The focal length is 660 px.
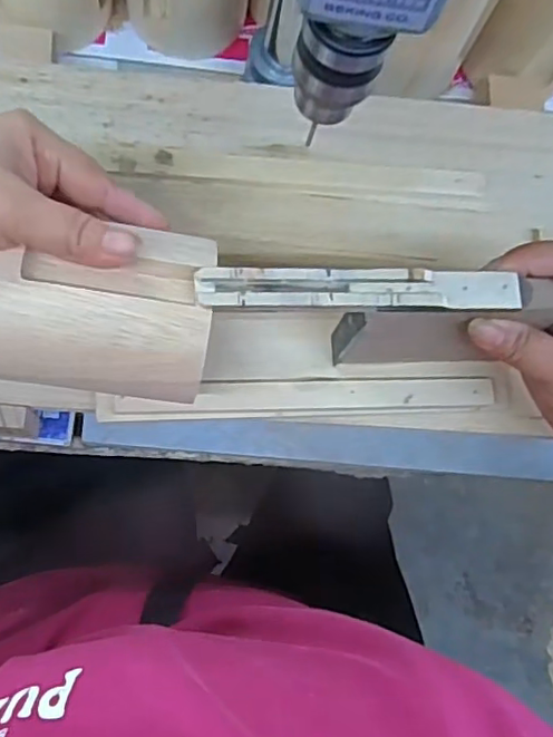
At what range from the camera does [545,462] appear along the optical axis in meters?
0.427

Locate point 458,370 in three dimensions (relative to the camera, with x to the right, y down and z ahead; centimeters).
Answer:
(10.1, 0.4, 38.4)

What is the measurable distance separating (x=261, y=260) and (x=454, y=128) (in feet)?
0.485

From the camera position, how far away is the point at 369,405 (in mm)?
372

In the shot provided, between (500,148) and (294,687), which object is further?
(500,148)

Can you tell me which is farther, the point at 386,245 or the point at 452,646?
the point at 452,646

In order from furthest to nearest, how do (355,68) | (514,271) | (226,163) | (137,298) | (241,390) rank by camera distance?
(226,163)
(241,390)
(514,271)
(137,298)
(355,68)

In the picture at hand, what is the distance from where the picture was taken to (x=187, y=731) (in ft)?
0.617

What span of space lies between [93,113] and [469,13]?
0.742 feet

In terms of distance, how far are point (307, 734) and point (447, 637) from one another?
3.131 ft

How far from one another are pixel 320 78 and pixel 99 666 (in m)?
0.228

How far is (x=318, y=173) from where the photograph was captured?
0.417 meters

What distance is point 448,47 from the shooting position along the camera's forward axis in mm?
448

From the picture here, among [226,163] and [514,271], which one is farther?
[226,163]

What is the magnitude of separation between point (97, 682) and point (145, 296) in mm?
161

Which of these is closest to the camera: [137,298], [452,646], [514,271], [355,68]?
[355,68]

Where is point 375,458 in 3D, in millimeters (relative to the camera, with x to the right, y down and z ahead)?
(60, 58, 408)

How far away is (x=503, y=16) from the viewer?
0.452 metres

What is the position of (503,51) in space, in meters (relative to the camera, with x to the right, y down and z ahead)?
(0.141, -0.196, 0.465)

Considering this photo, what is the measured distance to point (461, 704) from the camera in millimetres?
224

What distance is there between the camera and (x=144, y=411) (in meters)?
0.349

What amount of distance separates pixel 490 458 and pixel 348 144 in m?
0.212

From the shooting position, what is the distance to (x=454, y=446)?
0.419m
